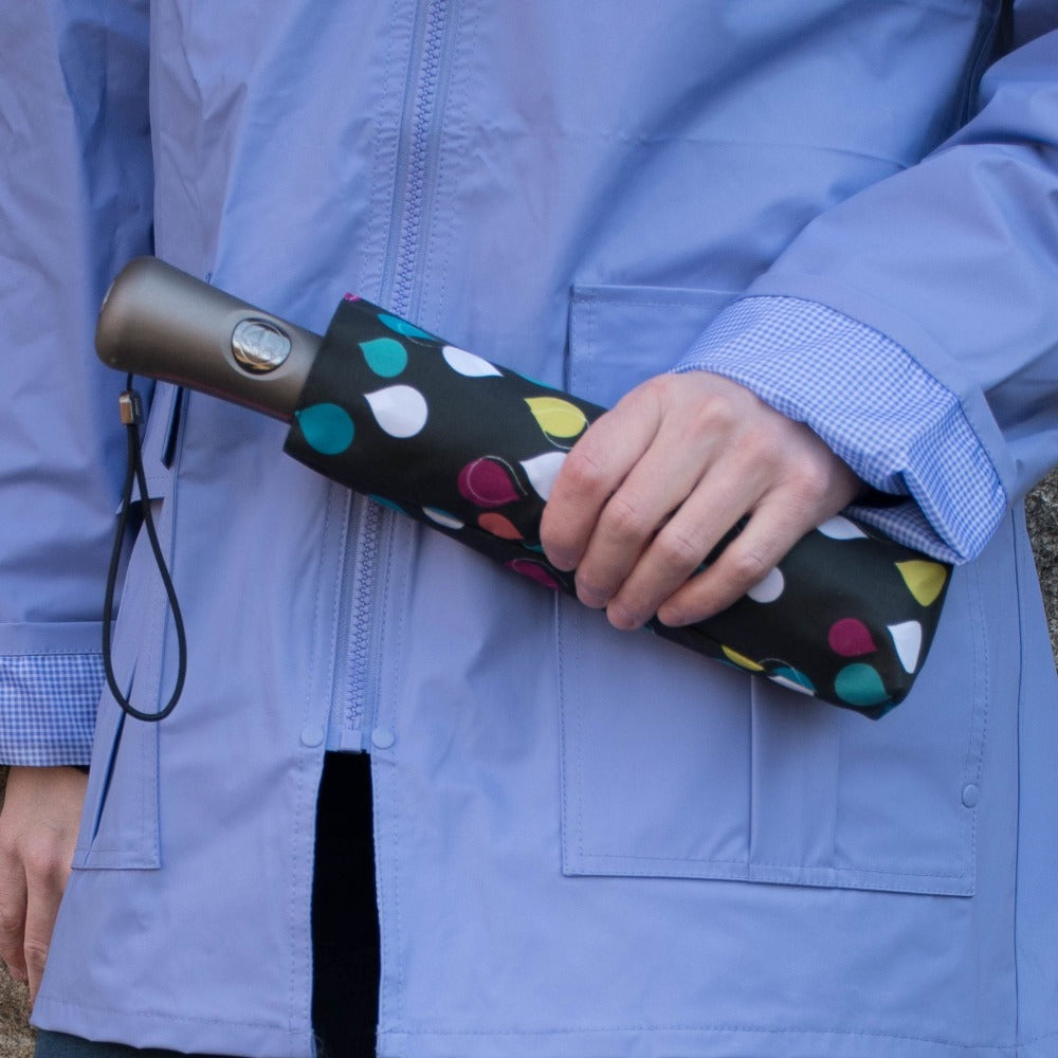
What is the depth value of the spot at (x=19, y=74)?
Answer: 74.3 centimetres
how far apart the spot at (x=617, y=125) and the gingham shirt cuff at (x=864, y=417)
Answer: 13.7 centimetres
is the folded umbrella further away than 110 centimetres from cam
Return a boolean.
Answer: false
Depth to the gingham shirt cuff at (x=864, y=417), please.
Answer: 56.7 centimetres
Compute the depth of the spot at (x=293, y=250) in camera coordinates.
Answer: 63.2 centimetres
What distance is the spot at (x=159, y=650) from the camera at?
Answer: 64.1 centimetres
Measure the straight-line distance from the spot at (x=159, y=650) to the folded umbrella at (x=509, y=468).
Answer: 15.3 centimetres
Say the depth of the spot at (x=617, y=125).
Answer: 61.8 centimetres
